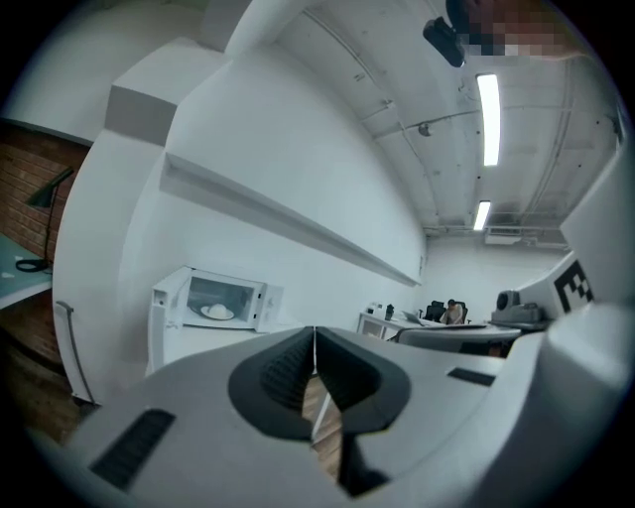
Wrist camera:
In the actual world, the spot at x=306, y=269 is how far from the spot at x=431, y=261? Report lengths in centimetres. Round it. 407
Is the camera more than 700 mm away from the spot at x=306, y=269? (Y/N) Y
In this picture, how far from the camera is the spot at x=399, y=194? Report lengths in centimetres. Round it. 221
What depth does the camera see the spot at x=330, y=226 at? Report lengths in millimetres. 1138
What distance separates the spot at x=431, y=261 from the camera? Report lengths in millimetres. 3609
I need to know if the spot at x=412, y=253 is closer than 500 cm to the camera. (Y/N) Y
